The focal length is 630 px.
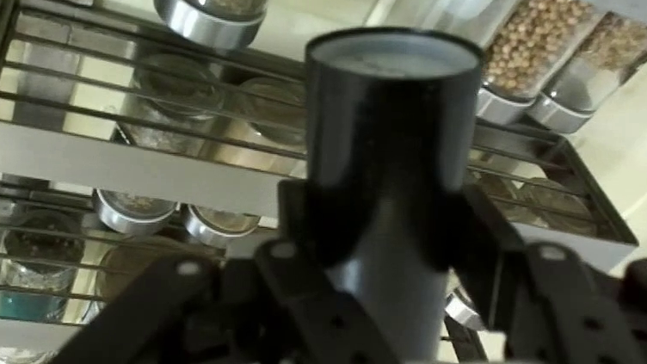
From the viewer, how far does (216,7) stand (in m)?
0.225

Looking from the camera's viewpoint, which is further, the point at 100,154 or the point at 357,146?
the point at 100,154

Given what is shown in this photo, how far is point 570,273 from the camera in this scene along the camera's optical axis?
0.391 feet

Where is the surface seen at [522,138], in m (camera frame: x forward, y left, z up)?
(0.366, -0.110, 0.025)

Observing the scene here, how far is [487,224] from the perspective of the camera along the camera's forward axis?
143mm

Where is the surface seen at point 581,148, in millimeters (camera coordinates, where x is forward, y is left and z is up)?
(400, -155, 21)

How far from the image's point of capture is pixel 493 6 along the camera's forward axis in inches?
9.72

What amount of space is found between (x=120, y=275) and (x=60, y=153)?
0.447 feet

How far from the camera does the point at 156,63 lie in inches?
10.88

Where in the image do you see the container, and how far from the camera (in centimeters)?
[391,161], 13.2 centimeters

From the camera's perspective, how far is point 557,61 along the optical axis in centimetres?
27.7

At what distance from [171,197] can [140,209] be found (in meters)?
0.077

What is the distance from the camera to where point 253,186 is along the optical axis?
0.805 feet

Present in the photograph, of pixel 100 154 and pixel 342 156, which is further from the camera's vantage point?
pixel 100 154

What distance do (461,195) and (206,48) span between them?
17.3cm

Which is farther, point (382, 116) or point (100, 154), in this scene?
point (100, 154)

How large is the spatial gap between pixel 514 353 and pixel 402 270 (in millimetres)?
34

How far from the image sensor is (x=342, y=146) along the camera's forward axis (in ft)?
0.441
